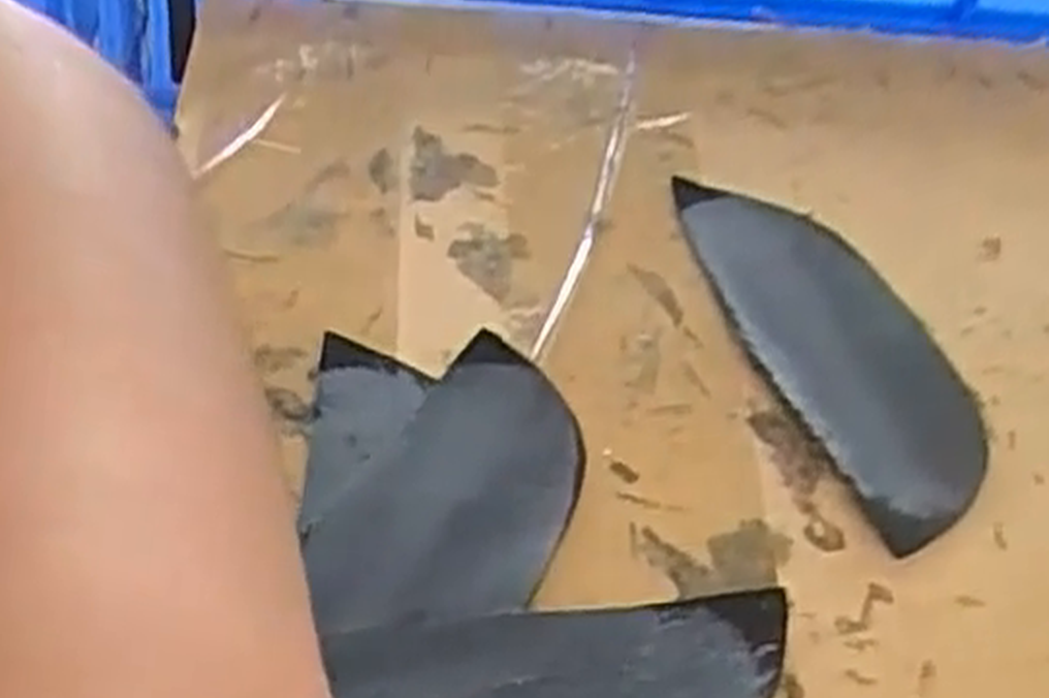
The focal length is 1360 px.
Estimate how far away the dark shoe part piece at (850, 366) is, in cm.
35.3
